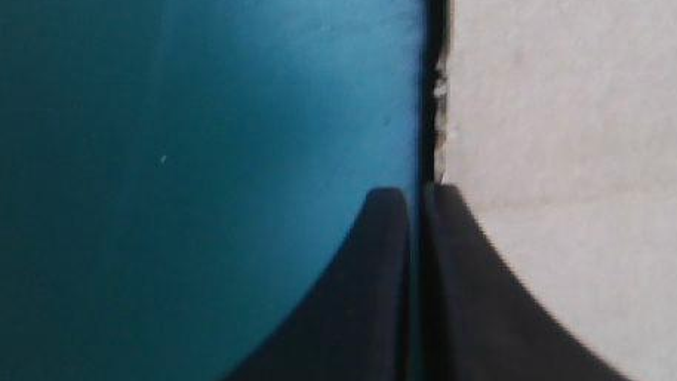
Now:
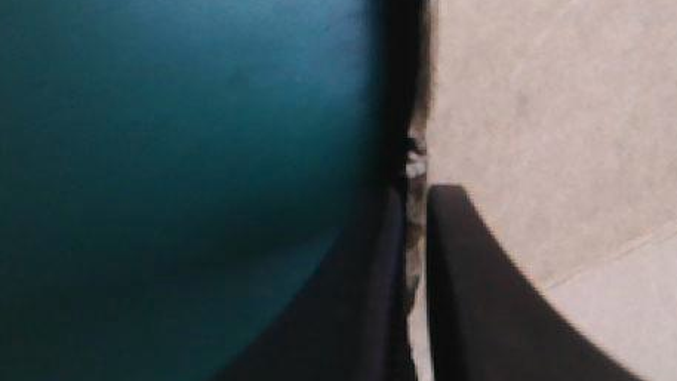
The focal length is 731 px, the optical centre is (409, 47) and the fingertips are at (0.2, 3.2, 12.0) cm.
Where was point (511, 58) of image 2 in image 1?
[508, 24]
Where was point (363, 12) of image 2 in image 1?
out of view
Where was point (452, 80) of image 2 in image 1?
[464, 32]
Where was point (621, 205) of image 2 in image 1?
[607, 158]
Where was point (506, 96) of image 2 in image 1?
[505, 51]
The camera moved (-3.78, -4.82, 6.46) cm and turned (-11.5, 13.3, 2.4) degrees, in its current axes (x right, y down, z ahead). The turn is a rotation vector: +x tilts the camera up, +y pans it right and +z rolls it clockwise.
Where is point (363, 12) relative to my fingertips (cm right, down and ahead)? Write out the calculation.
In image 1: out of view, so can't triangulate
Depth ≈ 12.8 cm
Right of the camera = (x - centre x) * depth / focal length = (363 - 409) * 12.8 / 731 = -0.8 cm
Down from the camera = (y - centre y) * depth / focal length = (12 - 47) * 12.8 / 731 = -0.6 cm
From the fingertips = (right, down, depth) - fingertips = (-0.8, -0.6, 12.8) - (0.2, 3.2, 12.0) = (-1.0, -3.8, 0.8) cm
If I closed now, would that point be between the fingertips? no
